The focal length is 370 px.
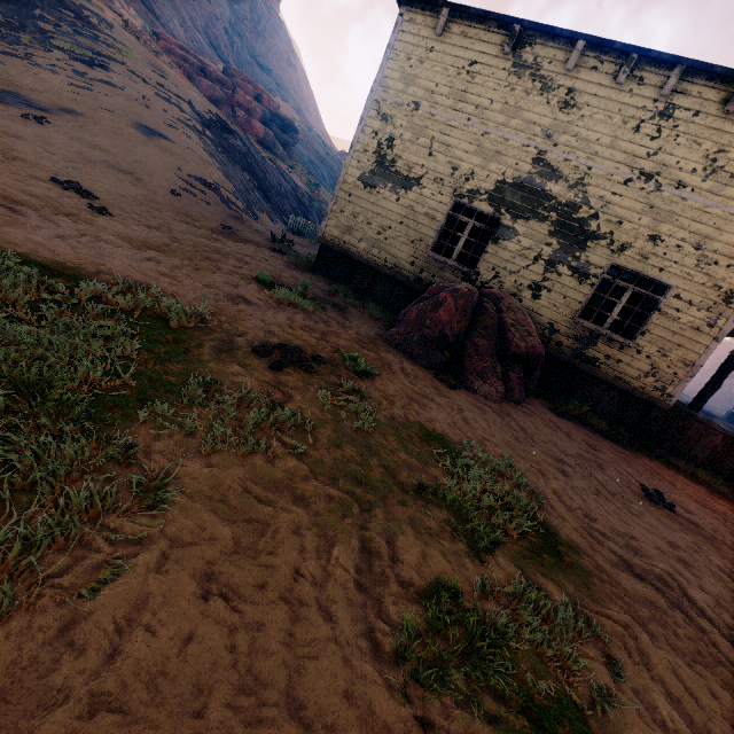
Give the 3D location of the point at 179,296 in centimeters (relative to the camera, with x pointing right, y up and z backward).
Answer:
(-238, 89, -465)

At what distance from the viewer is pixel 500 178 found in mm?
9008

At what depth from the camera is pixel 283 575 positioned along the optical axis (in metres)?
1.80

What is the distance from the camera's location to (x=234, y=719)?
4.10ft

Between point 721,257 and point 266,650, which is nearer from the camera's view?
point 266,650

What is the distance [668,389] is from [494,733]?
934 cm

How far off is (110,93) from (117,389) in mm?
18621

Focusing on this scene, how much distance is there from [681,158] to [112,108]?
18.1 meters

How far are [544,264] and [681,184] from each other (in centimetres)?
295

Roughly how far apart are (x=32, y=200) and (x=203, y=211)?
264 inches

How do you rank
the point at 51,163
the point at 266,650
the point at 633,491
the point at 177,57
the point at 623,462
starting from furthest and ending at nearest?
the point at 177,57
the point at 51,163
the point at 623,462
the point at 633,491
the point at 266,650

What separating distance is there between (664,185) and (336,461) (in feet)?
31.1

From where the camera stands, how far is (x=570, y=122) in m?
8.30

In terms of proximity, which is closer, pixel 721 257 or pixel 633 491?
pixel 633 491

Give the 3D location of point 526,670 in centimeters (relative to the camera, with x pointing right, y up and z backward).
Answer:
(83, -157, -190)

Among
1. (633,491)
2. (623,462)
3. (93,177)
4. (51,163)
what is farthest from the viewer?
(93,177)

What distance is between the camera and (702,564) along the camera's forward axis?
13.0ft

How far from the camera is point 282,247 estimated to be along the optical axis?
13.3 metres

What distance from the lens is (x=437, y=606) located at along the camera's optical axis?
2027mm

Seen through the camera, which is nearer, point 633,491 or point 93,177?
point 633,491

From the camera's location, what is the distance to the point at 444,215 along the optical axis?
31.6 ft

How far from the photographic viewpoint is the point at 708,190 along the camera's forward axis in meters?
7.59

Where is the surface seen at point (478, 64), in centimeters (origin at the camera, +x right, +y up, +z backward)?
(269, 727, -883)
